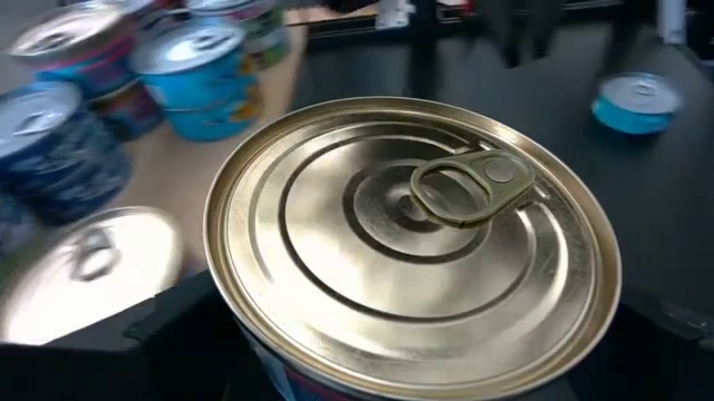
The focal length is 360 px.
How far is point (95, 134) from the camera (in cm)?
25.4
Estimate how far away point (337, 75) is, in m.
0.61
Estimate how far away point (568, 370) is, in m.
0.06
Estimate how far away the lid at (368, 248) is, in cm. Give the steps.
True span ≈ 9.1 cm
Opposite edges: (206, 248), (617, 248)
Span in pixels = 617 − 206 = 411 px
Depth = focal length × true span / span in pixels = 360 × 9.1 / 411 = 8.0 cm
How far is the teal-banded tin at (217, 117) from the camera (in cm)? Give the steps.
True span ≈ 7.5 cm
Opposite edges: (175, 131), (261, 103)
Span in pixels = √((261 − 175)² + (131 − 103)²) = 90 px
Depth = focal length × true span / span in pixels = 360 × 7.5 / 90 = 30.0 cm
